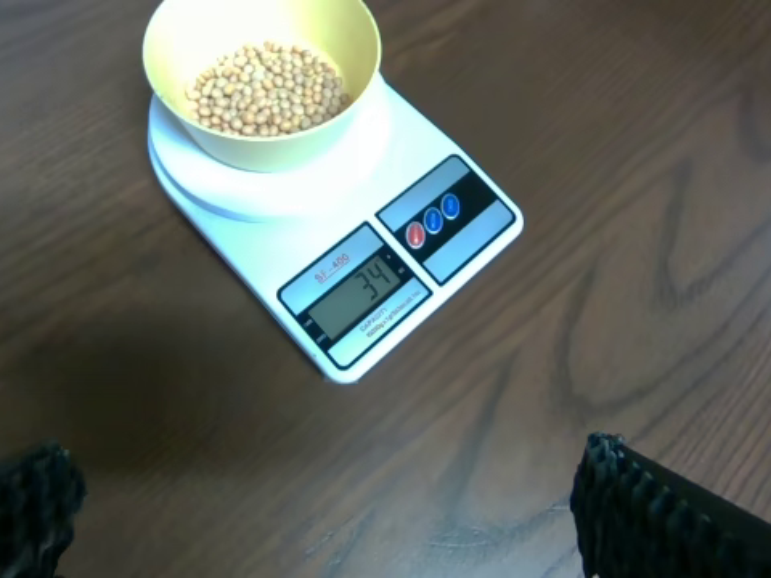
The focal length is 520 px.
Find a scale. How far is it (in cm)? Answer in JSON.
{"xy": [354, 235], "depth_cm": 28.8}
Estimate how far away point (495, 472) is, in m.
0.263
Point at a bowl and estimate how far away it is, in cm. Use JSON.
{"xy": [201, 29], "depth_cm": 28.5}
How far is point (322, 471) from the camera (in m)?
0.260
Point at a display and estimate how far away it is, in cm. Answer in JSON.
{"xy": [368, 286], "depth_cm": 28.1}
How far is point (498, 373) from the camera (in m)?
0.284
